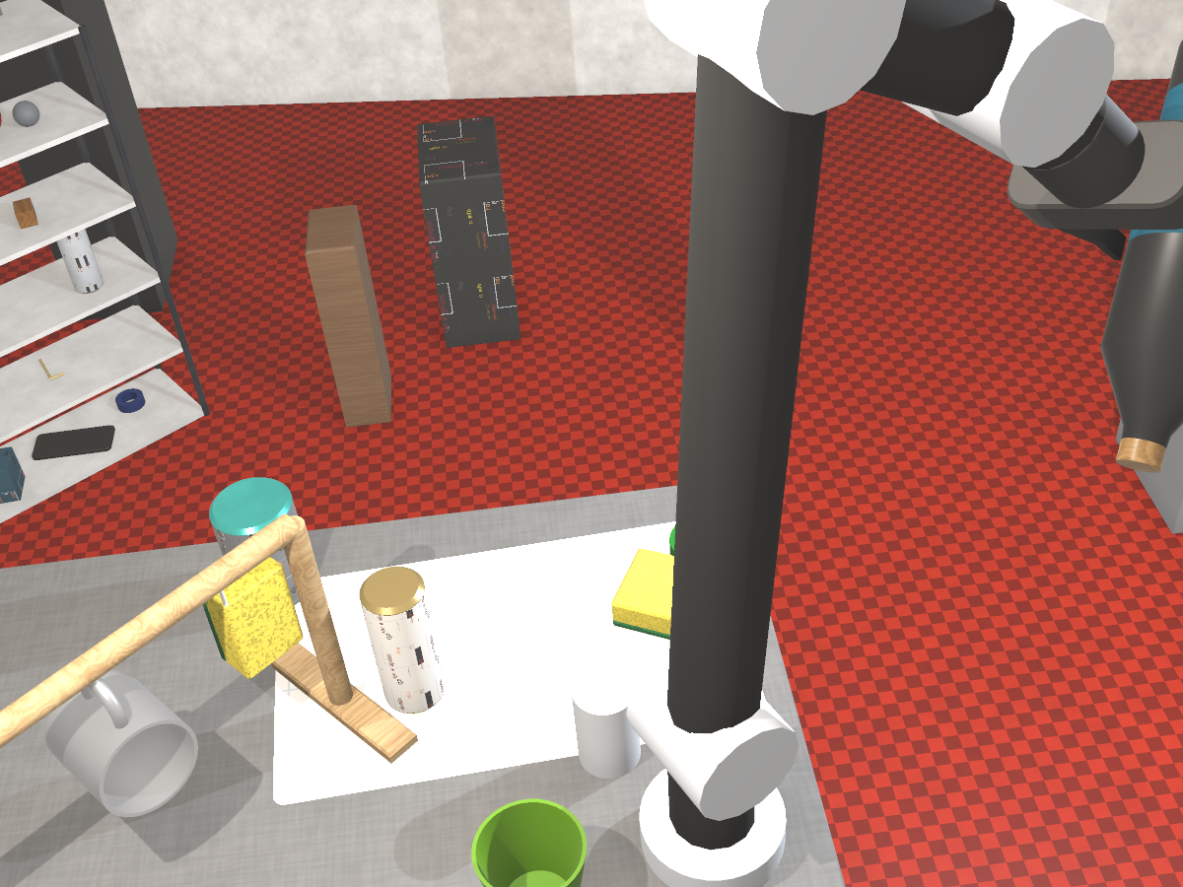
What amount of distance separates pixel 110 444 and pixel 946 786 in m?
1.68

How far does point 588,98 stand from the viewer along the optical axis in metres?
3.67

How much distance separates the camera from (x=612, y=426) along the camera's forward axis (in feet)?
8.76

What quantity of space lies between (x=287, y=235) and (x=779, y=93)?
277.2 centimetres

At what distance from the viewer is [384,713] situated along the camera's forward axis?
3.859ft

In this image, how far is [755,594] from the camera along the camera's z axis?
86.5cm

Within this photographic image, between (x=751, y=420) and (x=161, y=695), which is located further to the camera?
(x=161, y=695)

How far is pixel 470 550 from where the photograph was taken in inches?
52.42

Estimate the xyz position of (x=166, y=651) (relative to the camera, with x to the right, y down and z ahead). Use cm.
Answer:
(-38.6, 18.9, 126.0)

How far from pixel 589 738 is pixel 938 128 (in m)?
2.69

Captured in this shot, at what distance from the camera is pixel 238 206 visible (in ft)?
11.05

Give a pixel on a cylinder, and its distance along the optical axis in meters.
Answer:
(604,720), 1.076 meters

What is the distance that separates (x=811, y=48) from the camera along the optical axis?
0.62 metres

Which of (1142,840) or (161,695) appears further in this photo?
(1142,840)

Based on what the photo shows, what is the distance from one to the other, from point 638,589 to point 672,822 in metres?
0.25

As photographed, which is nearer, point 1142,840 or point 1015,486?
point 1142,840

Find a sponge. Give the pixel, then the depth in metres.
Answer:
(254, 619), 1.067 metres

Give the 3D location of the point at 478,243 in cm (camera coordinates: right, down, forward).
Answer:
(-22.2, -39.2, 272.8)

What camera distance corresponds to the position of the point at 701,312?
740 mm
